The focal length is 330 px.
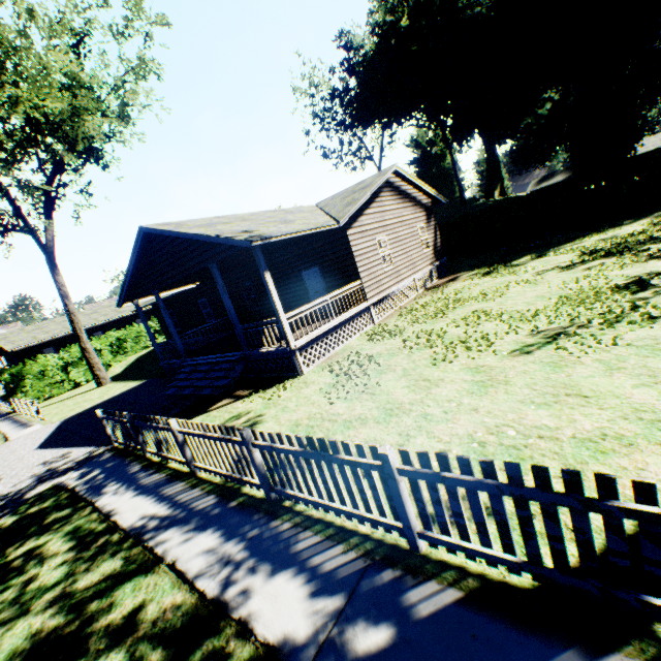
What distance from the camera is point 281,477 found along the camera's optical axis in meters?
4.92

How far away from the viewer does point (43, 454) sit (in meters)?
11.7

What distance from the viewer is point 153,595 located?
13.4 feet

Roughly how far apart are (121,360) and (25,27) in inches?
894

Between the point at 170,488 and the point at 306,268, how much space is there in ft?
37.0

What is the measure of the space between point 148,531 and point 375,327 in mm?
10379

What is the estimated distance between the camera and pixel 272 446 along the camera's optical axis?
468cm

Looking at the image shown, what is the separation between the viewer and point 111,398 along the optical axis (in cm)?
1830

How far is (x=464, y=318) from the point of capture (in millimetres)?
11141

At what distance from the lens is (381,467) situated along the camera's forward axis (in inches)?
138

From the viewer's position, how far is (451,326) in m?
10.7

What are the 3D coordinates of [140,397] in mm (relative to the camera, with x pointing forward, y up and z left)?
(16000, -3225, 9175)

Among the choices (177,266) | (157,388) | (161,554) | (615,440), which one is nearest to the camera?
(615,440)

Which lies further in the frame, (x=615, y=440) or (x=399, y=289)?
(x=399, y=289)

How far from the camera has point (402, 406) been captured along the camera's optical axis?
684cm

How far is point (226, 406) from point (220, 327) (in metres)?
12.5

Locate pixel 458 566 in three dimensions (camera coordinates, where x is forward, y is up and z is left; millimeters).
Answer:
(3291, -2350, -1270)

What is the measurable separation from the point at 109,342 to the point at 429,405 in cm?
3178

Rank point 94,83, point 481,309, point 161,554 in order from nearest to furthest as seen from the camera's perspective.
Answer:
point 161,554 → point 481,309 → point 94,83

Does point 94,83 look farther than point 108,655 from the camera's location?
Yes

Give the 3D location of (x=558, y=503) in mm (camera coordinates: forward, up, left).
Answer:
(2500, -1309, -1723)

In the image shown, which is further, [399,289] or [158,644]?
[399,289]

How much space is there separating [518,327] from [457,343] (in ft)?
5.35
